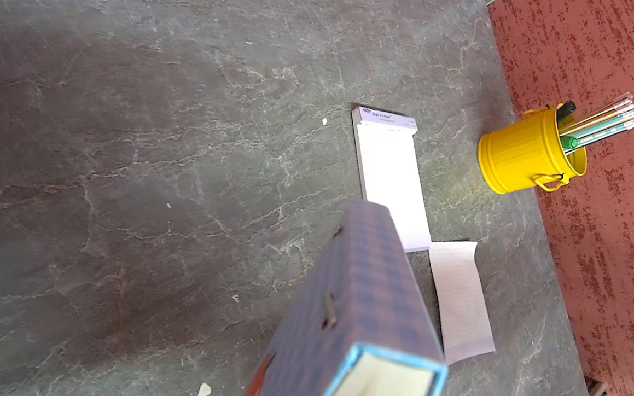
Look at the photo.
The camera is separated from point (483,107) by 579 mm.
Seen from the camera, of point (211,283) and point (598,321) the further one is point (598,321).
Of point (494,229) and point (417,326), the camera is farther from point (494,229).
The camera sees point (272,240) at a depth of 315 mm.
